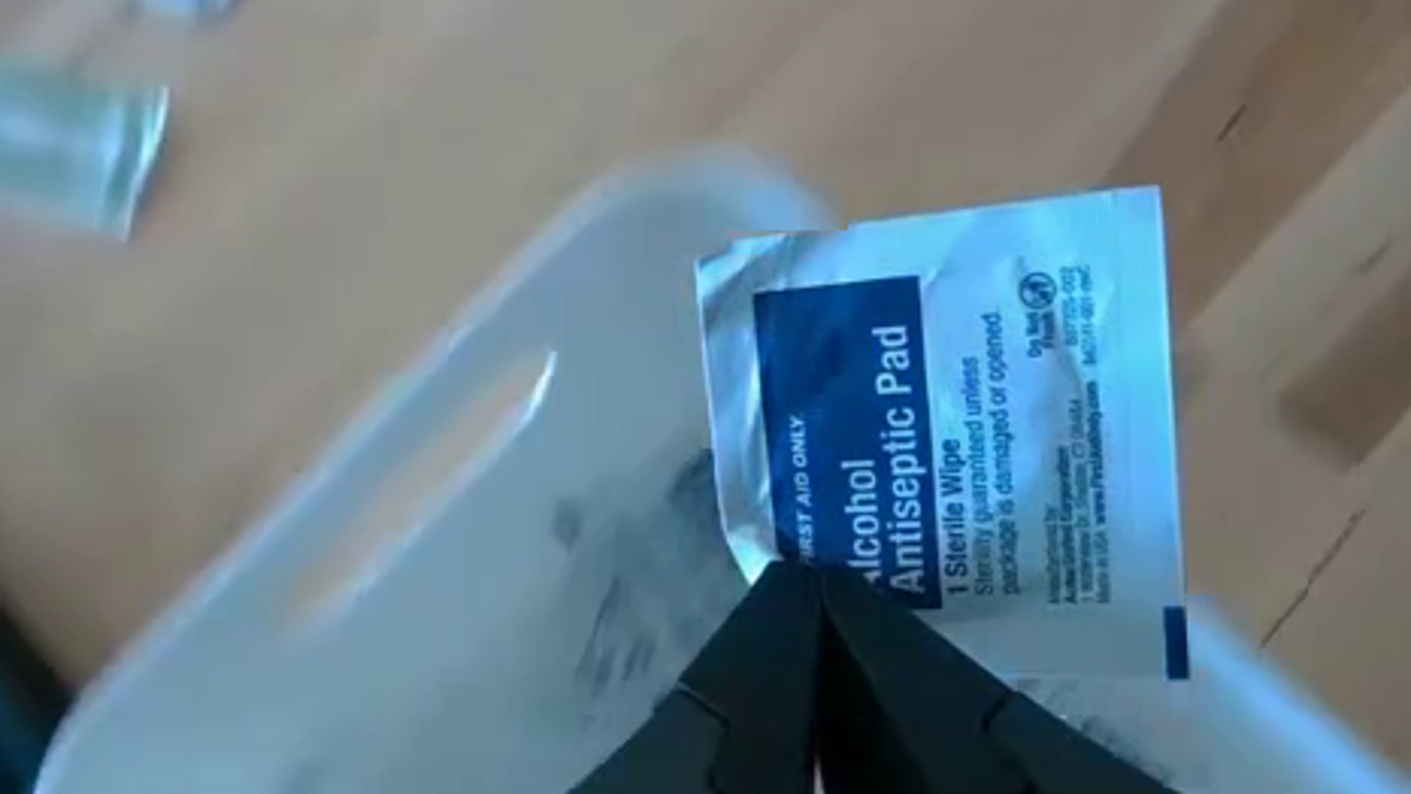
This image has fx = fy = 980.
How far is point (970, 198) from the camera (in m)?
0.223
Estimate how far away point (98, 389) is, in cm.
23.3
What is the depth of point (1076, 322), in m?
0.102
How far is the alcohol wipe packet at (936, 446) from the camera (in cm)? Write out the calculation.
Real size ~ 4.9 cm
Edges: (717, 459), (1173, 432)
Apparent size = sqrt((1173 - 717)**2 + (459 - 432)**2) = 457 px
Depth = focal length * real size / apparent size = 980 * 4.9 / 457 = 10.5 cm
